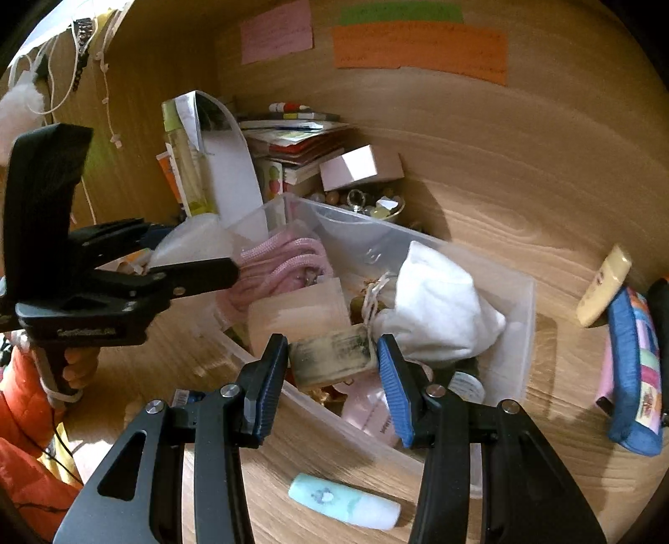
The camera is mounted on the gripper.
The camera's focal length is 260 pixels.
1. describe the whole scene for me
A clear plastic bin holding a white cloth pouch, a pink cord bundle and other small items sits on a wood-grain surface, with black gripper jaws around a worn block above it. Behind it are stacked papers and a small white box, with pink, green and orange paper notes on the wooden back panel. A light blue and white tube lies in front, a blue patterned pouch is on the right, and another black device and someone in orange clothing are on the left.
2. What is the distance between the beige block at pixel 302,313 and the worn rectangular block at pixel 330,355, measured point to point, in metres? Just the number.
0.050
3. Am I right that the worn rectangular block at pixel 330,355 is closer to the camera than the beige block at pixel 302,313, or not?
Yes
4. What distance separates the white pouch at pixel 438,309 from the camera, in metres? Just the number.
0.159
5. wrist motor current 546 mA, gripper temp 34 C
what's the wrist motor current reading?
The wrist motor current is 546 mA.
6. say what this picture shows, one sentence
A two-jaw gripper reaches over a clear plastic bin of odds and ends on a wood-grain desk, with another black gripper device at the left.
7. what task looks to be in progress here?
A gripper seems to be picking up or placing a worn rectangular block at a clear plastic bin of small items.
